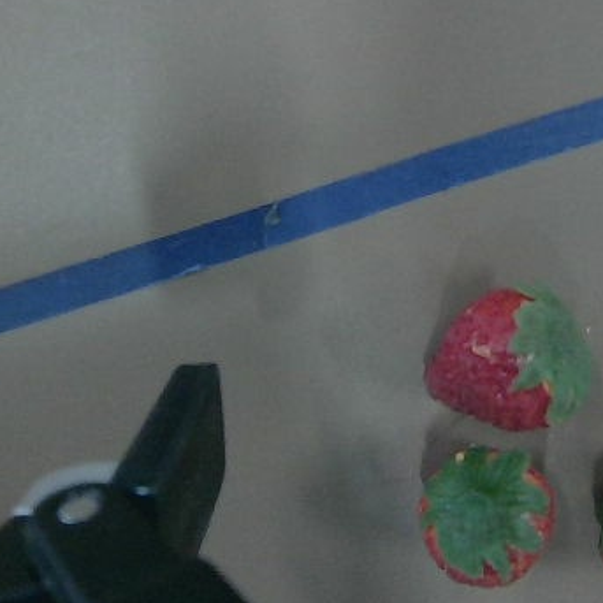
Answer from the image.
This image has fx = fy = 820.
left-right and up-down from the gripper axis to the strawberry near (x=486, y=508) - Right: 0.5 cm; down: 3.6 cm.
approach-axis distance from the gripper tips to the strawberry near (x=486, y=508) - 1.4 cm.
